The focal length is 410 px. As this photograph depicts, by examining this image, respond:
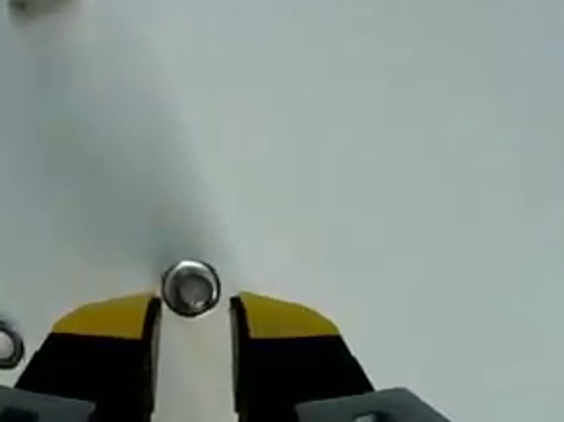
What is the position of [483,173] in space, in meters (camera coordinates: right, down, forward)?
(0.096, -0.012, 0.179)

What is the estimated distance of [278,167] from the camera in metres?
0.155

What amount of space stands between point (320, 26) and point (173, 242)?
114mm

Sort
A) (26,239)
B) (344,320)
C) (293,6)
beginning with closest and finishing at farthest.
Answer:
1. (26,239)
2. (344,320)
3. (293,6)

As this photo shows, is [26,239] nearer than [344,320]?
Yes

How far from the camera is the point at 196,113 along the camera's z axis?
15.1 cm

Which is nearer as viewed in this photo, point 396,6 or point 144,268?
point 144,268

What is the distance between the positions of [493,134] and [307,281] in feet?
0.387

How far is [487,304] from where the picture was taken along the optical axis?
16.7 cm

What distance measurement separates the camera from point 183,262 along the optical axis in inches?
5.49

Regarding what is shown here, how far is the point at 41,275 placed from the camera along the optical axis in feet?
0.417

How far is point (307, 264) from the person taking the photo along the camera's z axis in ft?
0.496

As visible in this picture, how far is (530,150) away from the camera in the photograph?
19.0cm

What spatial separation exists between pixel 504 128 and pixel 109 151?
0.186 metres

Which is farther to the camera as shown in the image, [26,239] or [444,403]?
[444,403]

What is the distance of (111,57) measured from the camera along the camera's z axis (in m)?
0.147

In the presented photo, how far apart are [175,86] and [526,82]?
0.193 m

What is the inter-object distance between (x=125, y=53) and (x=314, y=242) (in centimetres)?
10.7

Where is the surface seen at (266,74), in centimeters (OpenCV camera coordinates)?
(-0.5, -5.5, 16.1)

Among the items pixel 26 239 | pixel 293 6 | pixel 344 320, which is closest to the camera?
pixel 26 239

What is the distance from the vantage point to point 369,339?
0.151 m

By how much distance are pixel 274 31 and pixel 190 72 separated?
0.139 feet

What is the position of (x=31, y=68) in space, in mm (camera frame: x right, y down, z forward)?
(-101, -56, 138)
